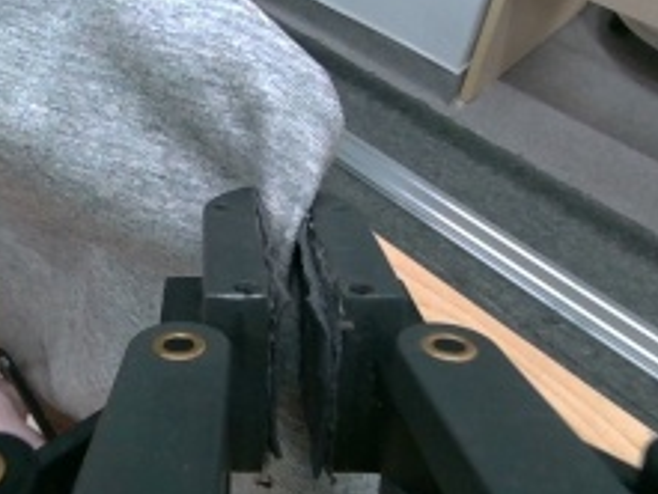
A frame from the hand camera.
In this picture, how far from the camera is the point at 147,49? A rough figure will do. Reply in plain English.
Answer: The distance from the camera to the point at 147,49 is 4 inches.
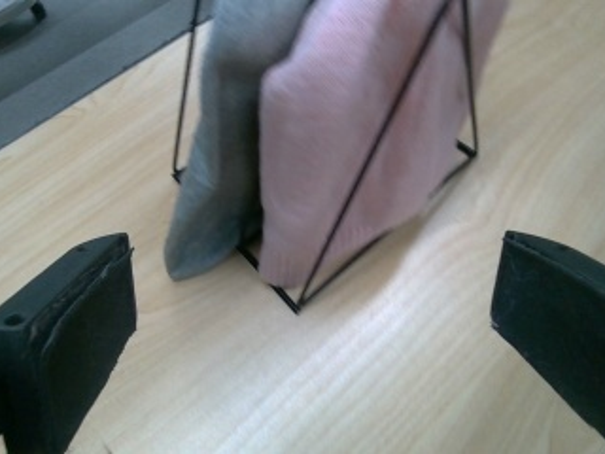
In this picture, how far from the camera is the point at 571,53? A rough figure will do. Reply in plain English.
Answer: The distance from the camera to the point at 571,53 is 15 inches.
